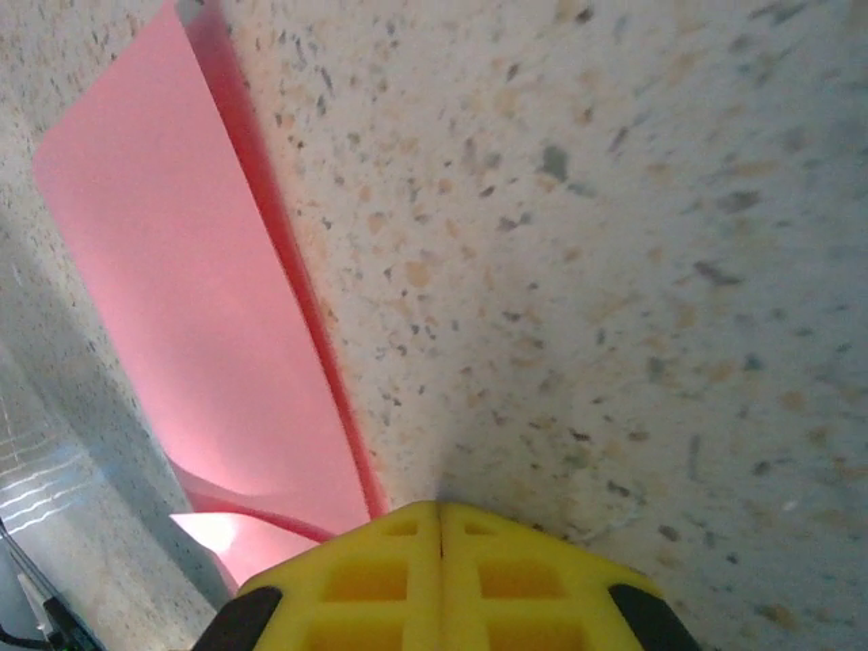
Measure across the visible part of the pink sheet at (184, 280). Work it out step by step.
True span: about 11.6 cm
Edge pixels: (99, 80), (290, 528)
Apparent span = sqrt((290 - 99)^2 + (528 - 80)^2) = 487 px
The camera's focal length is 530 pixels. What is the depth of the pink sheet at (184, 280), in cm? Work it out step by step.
Depth = focal length * true span / apparent span = 530 * 11.6 / 487 = 12.6 cm
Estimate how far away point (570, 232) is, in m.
0.06
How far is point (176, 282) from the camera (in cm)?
12.9
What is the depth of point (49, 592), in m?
0.52
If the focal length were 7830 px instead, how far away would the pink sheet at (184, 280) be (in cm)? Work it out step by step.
Depth = focal length * true span / apparent span = 7830 * 11.6 / 487 = 186.5 cm
